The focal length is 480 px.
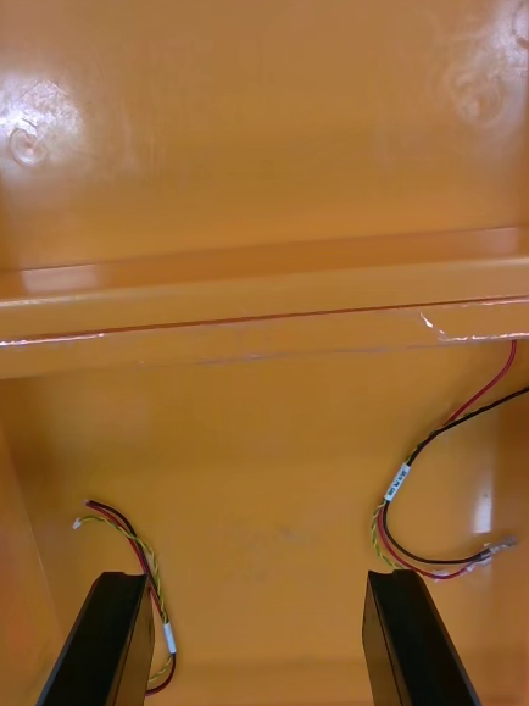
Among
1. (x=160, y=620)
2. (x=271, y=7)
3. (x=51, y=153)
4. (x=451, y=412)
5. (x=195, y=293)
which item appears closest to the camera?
(x=195, y=293)

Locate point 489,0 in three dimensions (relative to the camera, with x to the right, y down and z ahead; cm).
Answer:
(9.5, -14.8, 20.1)

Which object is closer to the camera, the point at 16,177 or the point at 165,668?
the point at 16,177

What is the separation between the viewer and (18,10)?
205 millimetres

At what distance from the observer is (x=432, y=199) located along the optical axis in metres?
0.23

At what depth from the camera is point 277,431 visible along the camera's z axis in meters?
0.26

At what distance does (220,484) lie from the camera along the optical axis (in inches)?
10.80

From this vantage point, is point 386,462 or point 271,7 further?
point 386,462

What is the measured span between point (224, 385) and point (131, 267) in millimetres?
78

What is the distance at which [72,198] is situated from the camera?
9.03 inches

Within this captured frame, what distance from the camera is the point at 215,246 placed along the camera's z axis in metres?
0.23

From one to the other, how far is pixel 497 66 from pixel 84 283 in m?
0.20

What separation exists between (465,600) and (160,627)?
192 millimetres

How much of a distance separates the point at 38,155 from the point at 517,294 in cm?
21.7

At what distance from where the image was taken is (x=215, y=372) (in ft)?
0.83

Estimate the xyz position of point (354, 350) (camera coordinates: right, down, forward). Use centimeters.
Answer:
(3.4, -0.1, 18.2)

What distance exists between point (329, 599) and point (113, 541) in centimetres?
13.7

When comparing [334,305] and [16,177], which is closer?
[334,305]

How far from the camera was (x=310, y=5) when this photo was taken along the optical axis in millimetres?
202

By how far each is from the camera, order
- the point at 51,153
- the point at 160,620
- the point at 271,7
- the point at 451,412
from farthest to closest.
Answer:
the point at 160,620 → the point at 451,412 → the point at 51,153 → the point at 271,7

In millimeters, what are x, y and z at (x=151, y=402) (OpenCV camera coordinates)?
(-61, 27, 260)

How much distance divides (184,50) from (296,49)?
0.05m

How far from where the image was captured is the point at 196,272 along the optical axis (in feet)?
0.64
